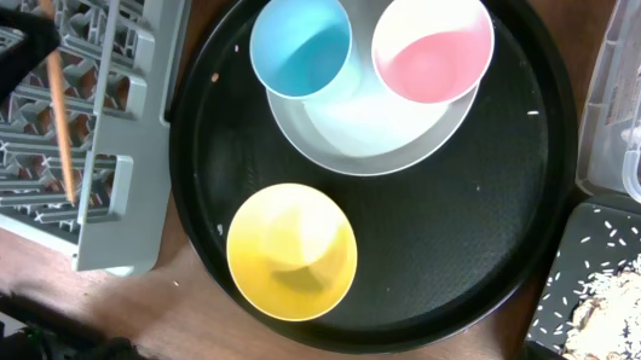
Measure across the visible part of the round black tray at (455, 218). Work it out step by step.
Actual span ≈ 36.3 cm
Edges: (172, 176), (572, 176)
Span in the image = 572 − 172 = 400 px
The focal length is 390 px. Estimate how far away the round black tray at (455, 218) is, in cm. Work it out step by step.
Distance = focal length × actual span / span in the image = 390 × 36.3 / 400 = 35.4 cm
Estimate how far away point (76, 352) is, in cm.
46.1
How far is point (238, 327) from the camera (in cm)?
42.2
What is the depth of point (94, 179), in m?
0.326
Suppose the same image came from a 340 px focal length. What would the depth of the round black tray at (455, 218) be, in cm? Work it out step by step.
Distance = focal length × actual span / span in the image = 340 × 36.3 / 400 = 30.9 cm
